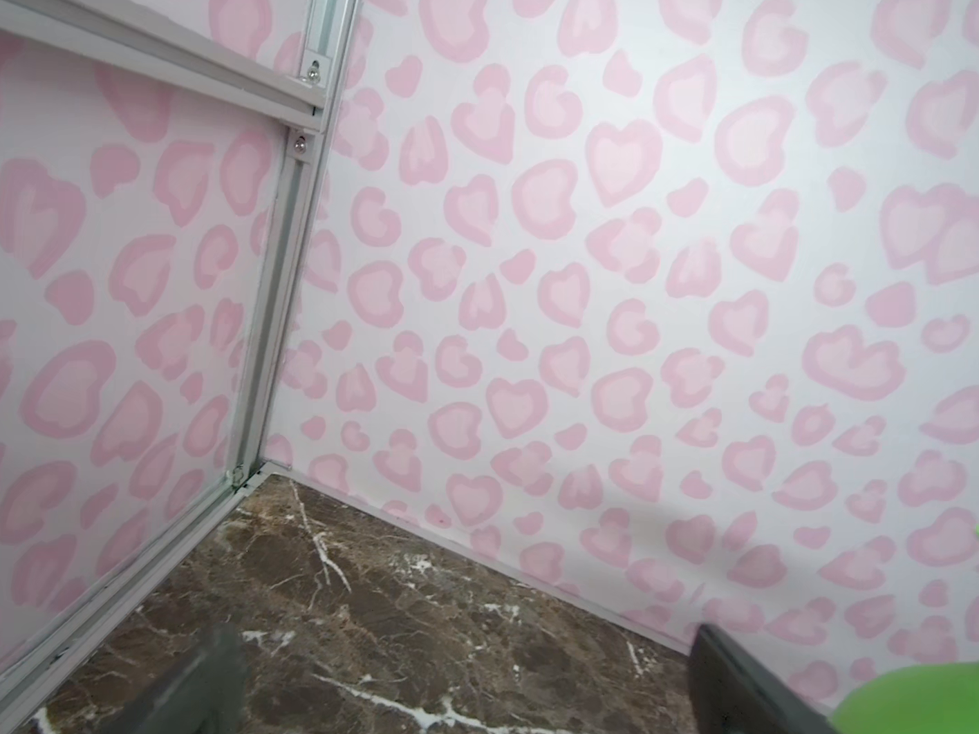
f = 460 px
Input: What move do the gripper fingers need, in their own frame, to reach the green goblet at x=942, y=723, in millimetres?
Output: 245 millimetres right, 159 millimetres down and 73 millimetres forward in the gripper frame.
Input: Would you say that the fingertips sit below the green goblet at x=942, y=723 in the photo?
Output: No.
